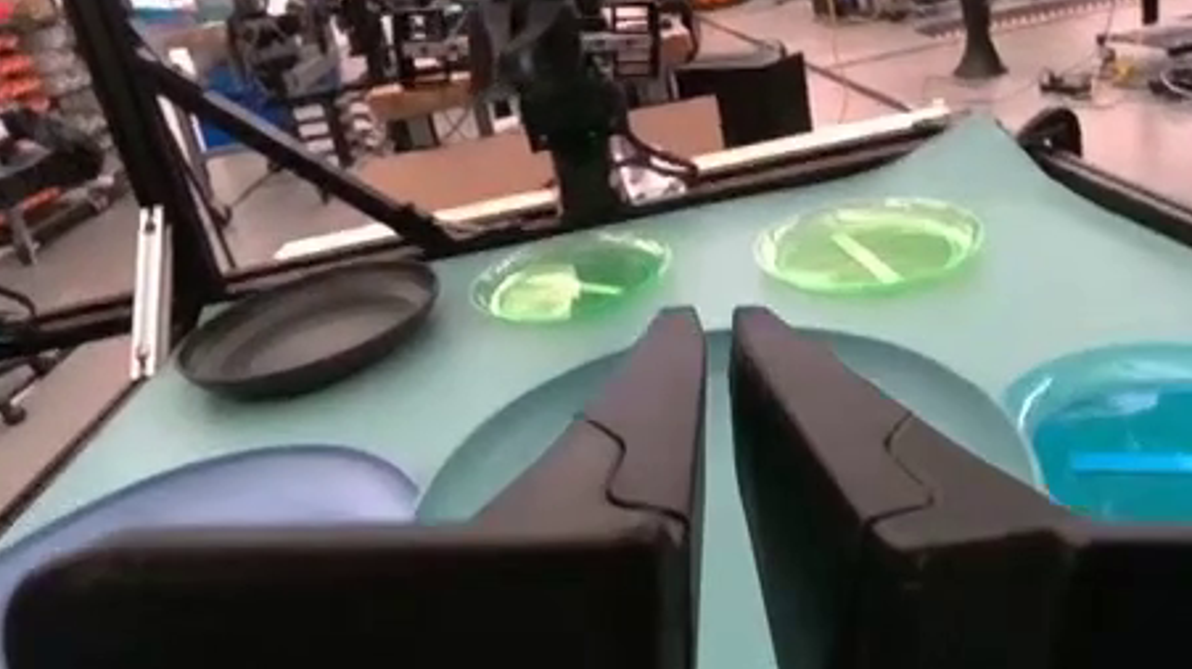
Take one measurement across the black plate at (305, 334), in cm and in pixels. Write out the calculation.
Actual span ~ 18.3 cm
Edge pixels: (189, 377), (437, 288)
Span in the image = sqrt((437 - 189)**2 + (377 - 288)**2) = 263 px
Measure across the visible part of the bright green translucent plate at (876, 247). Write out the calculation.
Actual span ~ 15.5 cm
Edge pixels: (760, 261), (983, 235)
Span in the image = sqrt((983 - 760)**2 + (261 - 235)**2) = 225 px
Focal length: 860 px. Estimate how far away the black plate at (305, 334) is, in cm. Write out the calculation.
Distance from the camera = focal length * actual span / span in the image = 860 * 18.3 / 263 = 59.8 cm
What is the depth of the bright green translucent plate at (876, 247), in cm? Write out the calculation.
Distance from the camera = focal length * actual span / span in the image = 860 * 15.5 / 225 = 59.2 cm
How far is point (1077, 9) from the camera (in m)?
4.811
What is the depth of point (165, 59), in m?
0.738
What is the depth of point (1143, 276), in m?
0.521
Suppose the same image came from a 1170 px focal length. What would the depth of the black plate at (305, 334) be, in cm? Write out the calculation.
Distance from the camera = focal length * actual span / span in the image = 1170 * 18.3 / 263 = 81.4 cm
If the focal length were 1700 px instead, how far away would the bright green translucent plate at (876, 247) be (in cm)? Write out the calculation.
Distance from the camera = focal length * actual span / span in the image = 1700 * 15.5 / 225 = 117.1 cm
